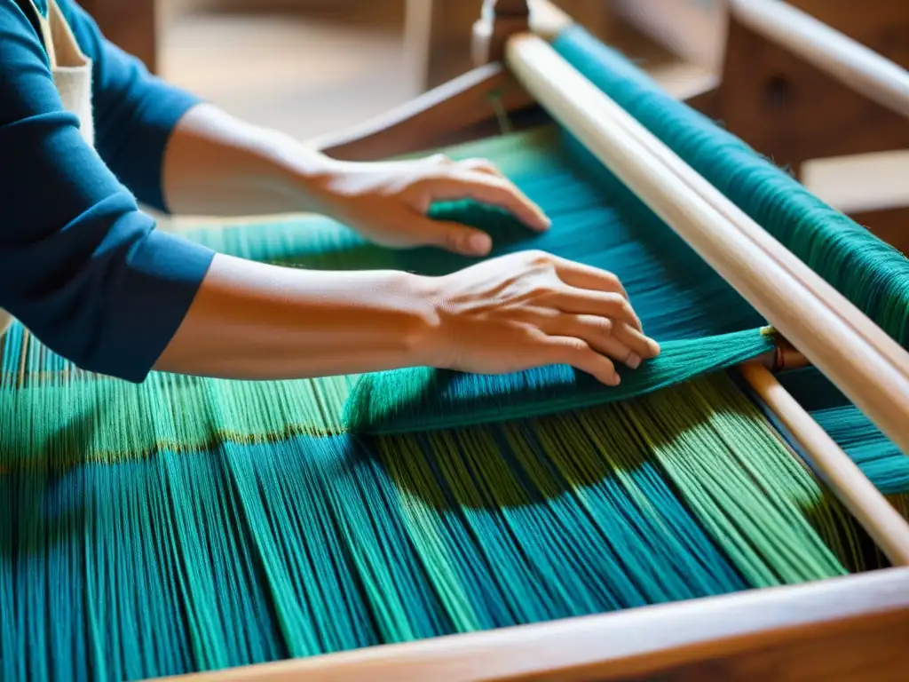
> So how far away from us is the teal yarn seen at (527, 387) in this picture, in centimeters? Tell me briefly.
The estimated depth of the teal yarn seen at (527, 387) from the camera is 118.8 cm.
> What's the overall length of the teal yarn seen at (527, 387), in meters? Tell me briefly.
Lengthwise, the teal yarn seen at (527, 387) comes in at around 0.330 m.
